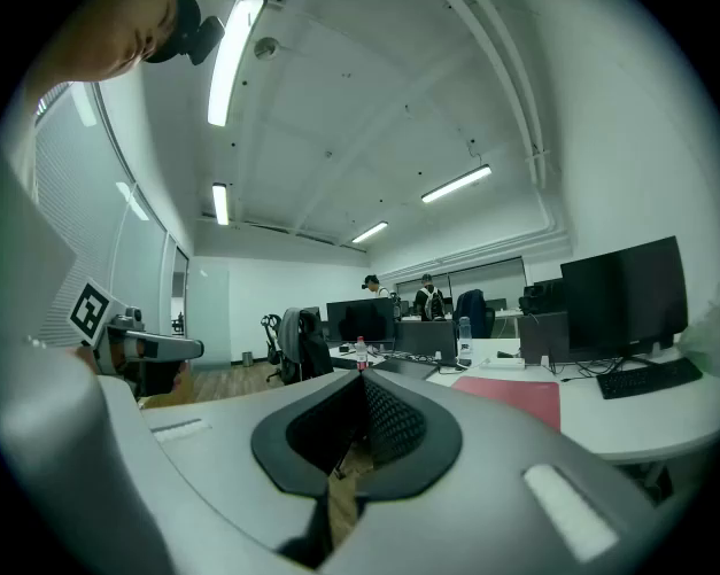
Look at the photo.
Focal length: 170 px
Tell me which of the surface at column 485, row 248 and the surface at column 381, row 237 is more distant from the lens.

the surface at column 381, row 237

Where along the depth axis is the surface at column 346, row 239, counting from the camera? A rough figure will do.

about 499 cm

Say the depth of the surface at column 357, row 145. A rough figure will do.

about 200 cm

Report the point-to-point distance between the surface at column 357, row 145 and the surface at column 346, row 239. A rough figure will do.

about 306 cm

